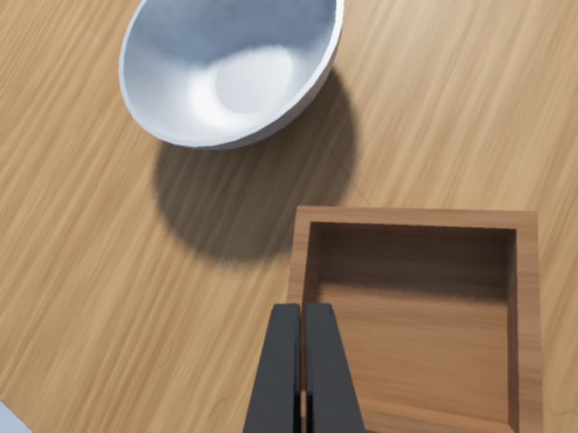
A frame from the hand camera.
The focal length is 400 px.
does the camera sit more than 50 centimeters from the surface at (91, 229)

no

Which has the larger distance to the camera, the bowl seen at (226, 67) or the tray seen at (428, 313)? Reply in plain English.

Of the bowl seen at (226, 67) and the tray seen at (428, 313), the one farther from the camera is the bowl.

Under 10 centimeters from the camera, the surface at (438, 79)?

no

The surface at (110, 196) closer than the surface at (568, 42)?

no

